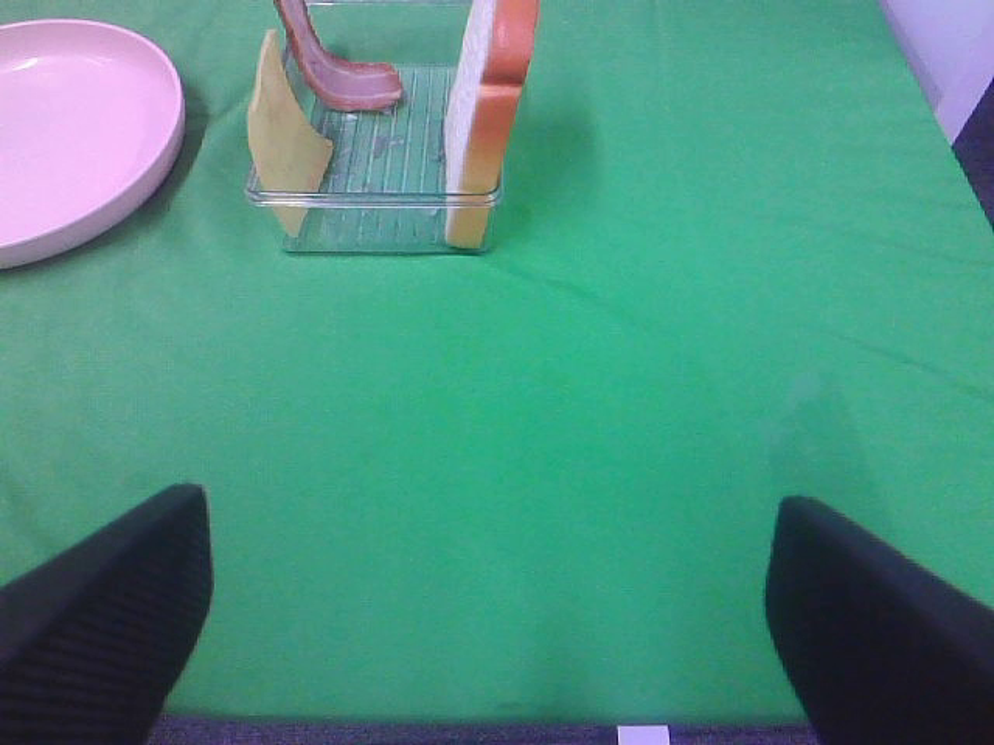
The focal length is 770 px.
Input: I'm trying to aim at the white bread slice at (499,39) — tell me the sideways and up/down shift. Measure in inches. Round it.
Output: right: 0 in, up: 3 in
Input: Along the approach direction, how far is the bacon strip past the fingertips? Measure in inches. Round it.
Output: approximately 17 in
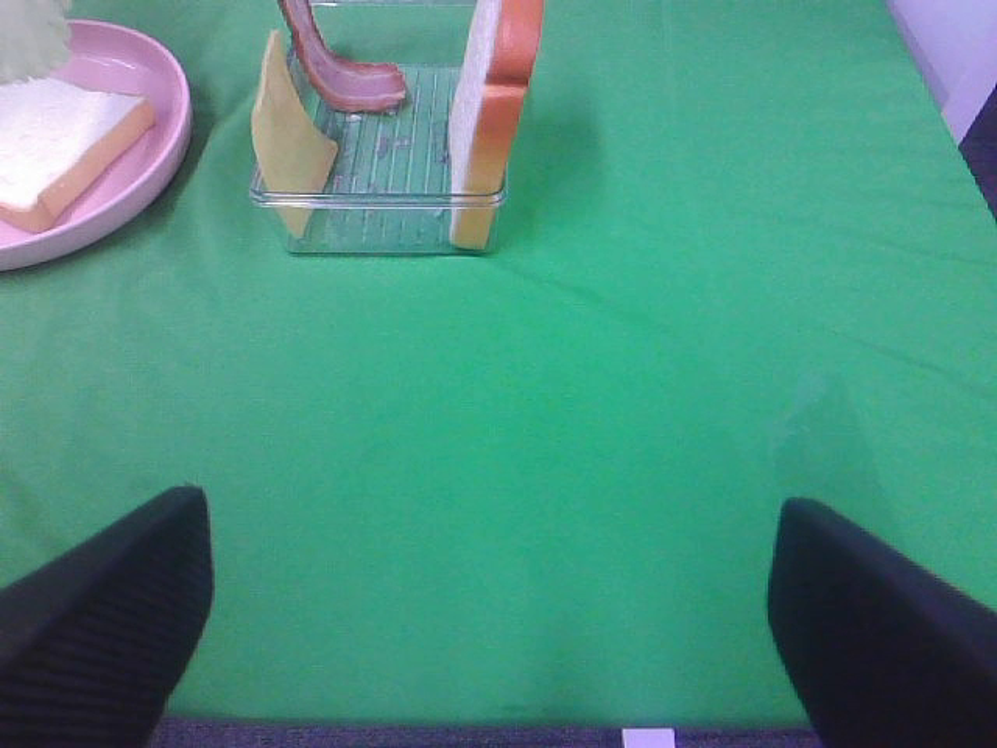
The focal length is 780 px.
Input: I'm trying to aim at the cheese slice at (296,156) — tell me the sideways and up/down shift. Measure in inches. Round it.
Output: left: 4 in, up: 1 in
Input: Along the approach direction, how far is the bacon strip past the fingertips? Measure in inches. Round it.
Output: approximately 17 in
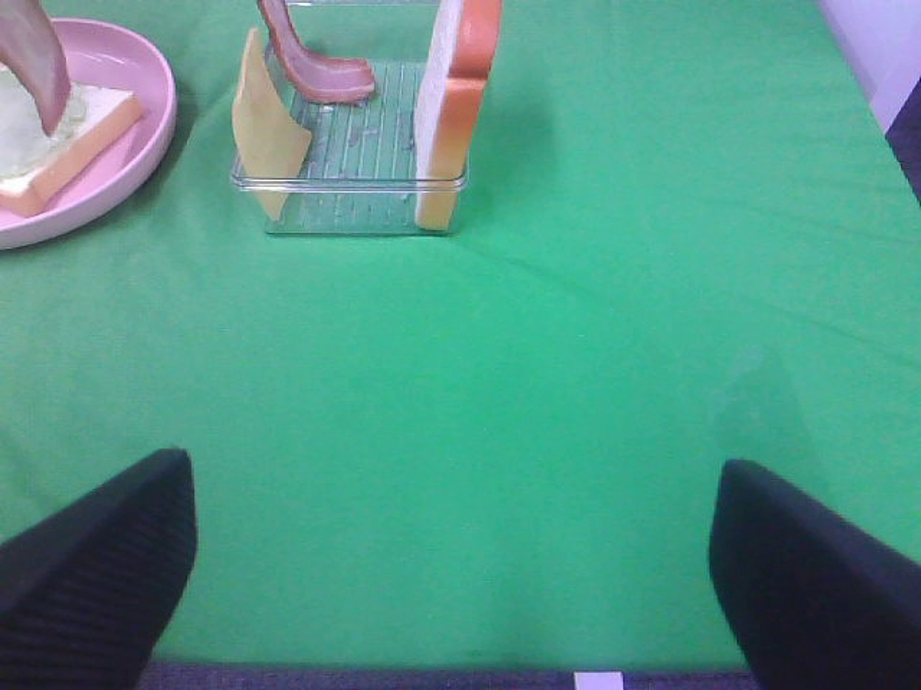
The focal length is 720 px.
Input: I'm trying to aim at the cheese slice at (274,144) — tell me the sideways and up/down shift. Measure in inches. Round it.
Output: left: 4 in, up: 1 in
Input: Along the approach direction, how far is the white bread slice at (465,36) past the fingertips? Measure in inches. Round it.
Output: approximately 10 in
